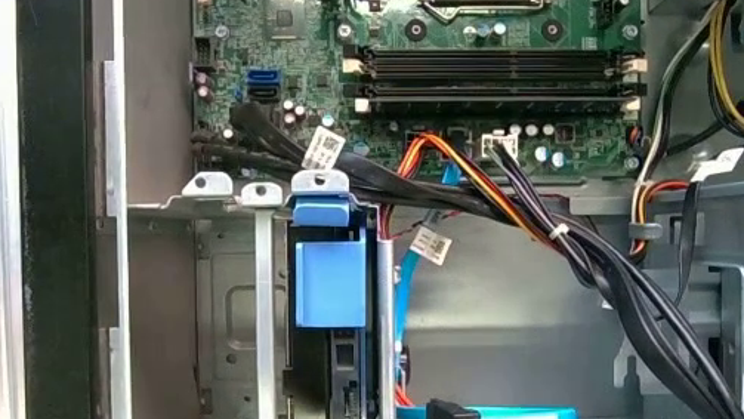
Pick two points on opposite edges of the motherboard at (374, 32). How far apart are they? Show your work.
Real size ≈ 24.3 cm
Edge pixels: (194, 32), (641, 32)
Size in pixels = 641 - 194 = 447 px
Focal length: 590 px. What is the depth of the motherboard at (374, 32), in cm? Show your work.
Depth = focal length × real size / size in pixels = 590 × 24.3 / 447 = 32.1 cm
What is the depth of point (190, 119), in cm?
30.8
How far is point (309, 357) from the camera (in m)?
0.184
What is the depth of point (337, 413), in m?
0.185
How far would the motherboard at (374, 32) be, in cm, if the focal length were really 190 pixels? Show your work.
Depth = focal length × real size / size in pixels = 190 × 24.3 / 447 = 10.3 cm
